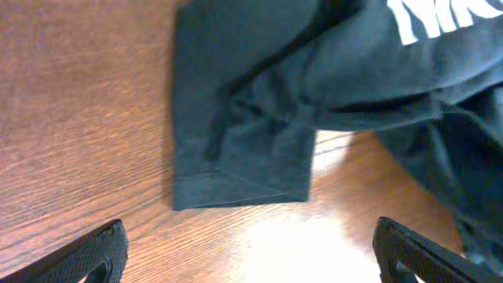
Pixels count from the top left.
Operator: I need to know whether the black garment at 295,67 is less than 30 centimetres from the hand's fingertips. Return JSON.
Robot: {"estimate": true}
